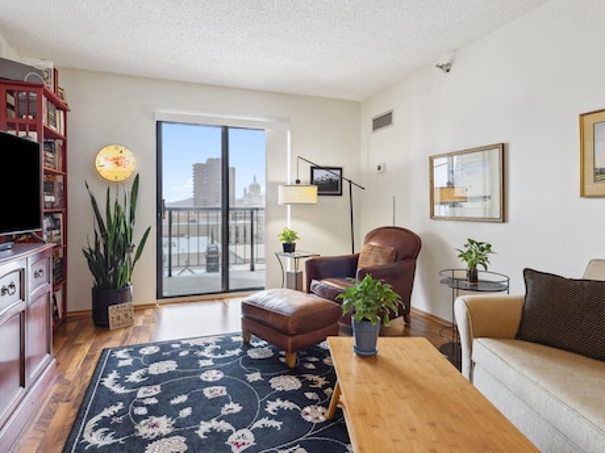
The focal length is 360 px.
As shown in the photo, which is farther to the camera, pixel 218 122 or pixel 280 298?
pixel 218 122

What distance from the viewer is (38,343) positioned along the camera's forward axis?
84.7 inches

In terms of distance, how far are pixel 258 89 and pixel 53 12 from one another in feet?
7.35

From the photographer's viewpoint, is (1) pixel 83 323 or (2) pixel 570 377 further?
(1) pixel 83 323

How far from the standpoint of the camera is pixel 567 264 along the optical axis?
253 centimetres

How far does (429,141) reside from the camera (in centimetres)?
369

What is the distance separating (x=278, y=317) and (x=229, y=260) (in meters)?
2.13

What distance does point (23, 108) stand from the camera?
2643 millimetres

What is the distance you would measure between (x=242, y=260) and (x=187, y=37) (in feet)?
9.32

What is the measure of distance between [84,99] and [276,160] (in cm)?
221

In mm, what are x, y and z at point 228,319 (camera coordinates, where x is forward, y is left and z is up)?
(3611, 745, -923)

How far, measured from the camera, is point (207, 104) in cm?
415

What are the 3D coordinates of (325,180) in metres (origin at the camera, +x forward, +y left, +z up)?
(4.77, -0.30, 0.62)

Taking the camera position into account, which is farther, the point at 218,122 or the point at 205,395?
the point at 218,122

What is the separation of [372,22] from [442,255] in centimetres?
219

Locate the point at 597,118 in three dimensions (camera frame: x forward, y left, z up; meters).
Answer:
(2.29, -1.85, 0.68)

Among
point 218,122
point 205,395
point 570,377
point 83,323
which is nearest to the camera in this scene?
point 570,377

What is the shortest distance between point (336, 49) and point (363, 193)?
6.92 feet

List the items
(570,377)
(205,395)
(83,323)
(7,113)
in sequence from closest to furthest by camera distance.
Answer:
(570,377), (205,395), (7,113), (83,323)

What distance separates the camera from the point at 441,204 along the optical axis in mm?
3554

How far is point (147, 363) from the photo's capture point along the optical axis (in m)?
2.60

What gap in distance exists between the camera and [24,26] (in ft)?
8.98

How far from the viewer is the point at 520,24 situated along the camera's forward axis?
9.01ft
